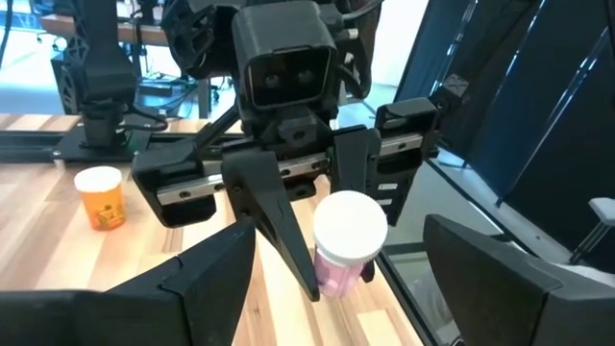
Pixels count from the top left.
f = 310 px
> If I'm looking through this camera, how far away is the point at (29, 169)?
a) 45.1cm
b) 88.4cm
a
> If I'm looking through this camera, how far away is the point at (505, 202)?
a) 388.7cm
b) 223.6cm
b
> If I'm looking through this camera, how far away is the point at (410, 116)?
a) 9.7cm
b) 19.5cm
b
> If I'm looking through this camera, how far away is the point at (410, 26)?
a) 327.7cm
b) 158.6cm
a
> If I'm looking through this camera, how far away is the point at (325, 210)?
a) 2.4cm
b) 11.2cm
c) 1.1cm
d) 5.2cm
b
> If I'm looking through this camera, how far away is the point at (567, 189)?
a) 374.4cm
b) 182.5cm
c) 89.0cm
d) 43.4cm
b
